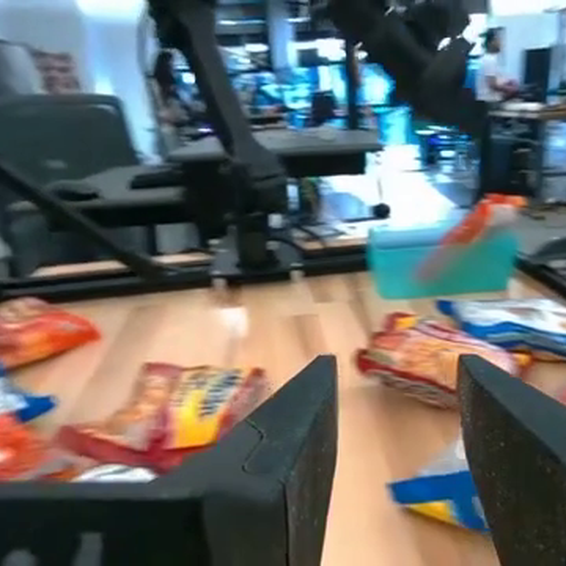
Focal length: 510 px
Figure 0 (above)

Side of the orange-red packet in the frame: right.
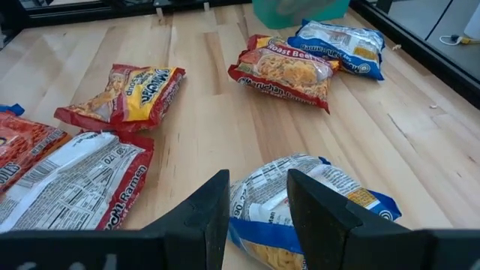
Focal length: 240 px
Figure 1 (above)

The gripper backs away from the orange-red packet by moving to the right.
